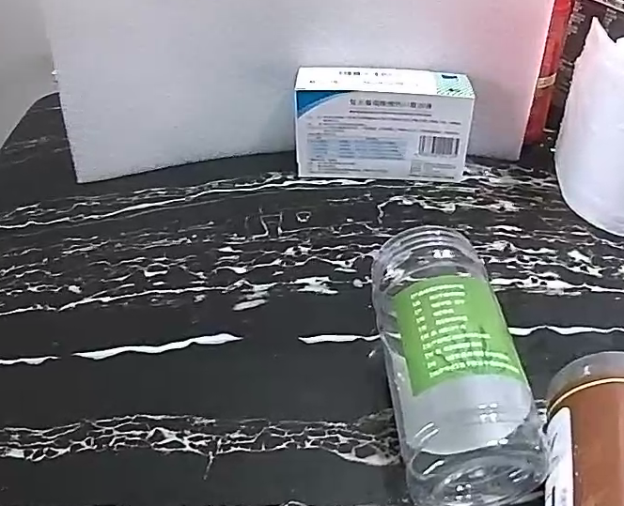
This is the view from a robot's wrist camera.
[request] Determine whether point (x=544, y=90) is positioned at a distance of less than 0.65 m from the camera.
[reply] Yes.
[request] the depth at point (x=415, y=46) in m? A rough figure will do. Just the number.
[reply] 0.40
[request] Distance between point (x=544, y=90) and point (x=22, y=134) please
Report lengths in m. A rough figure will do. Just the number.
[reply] 0.49
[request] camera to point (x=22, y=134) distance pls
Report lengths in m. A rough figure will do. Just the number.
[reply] 0.54
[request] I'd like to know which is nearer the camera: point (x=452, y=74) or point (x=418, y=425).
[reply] point (x=418, y=425)
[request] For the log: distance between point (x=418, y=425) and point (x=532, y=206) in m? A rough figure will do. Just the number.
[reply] 0.25
